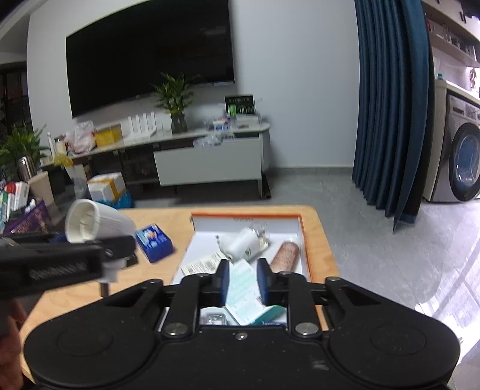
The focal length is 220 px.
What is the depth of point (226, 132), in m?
1.210
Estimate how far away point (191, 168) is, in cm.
122.6
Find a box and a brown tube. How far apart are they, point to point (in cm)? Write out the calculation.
Box: pixel (107, 187), depth ≈ 116.7 cm
Brown tube: pixel (284, 260), depth ≈ 36.0 cm
Difference in the image plane ≈ 89.8 cm
Depth difference = 116.7 - 36.0 = 80.7 cm
Distance = √(difference in the image plane² + depth difference²) = √(89.8² + 80.7²) = 120.7 cm
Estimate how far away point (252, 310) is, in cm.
27.2
